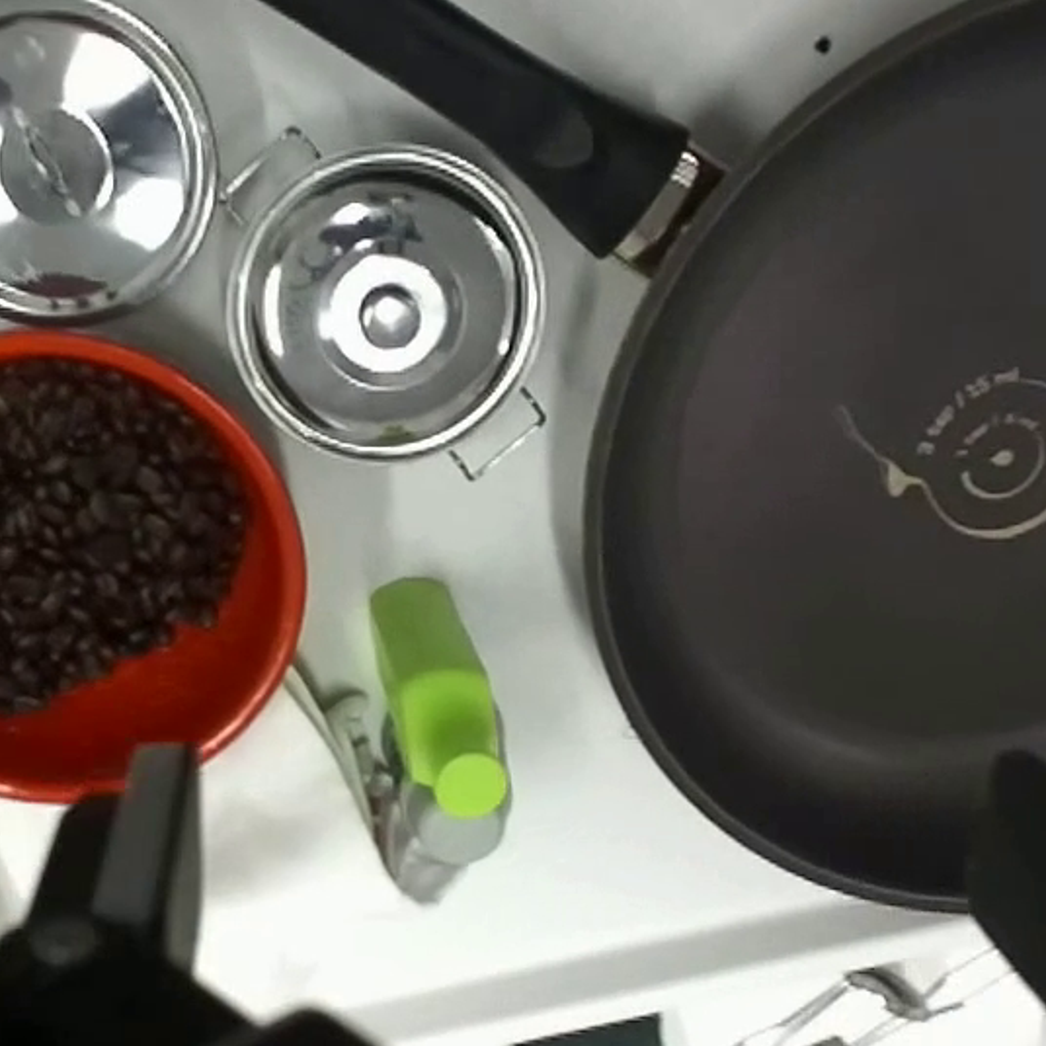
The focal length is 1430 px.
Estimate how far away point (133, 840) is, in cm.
13.3
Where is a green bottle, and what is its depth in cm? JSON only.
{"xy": [430, 674], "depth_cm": 44.4}
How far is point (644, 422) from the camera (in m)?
0.475
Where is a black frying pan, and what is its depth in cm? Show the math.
Location: (1017, 418)
Opposite edges: (834, 884), (856, 67)
Span in pixels = sqrt((856 - 834)**2 + (884 - 67)**2) = 817 px
Real span ~ 27.2 cm
Distance = focal length * real span / span in pixels = 1430 * 27.2 / 817 = 47.6 cm
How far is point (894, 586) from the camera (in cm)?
52.5
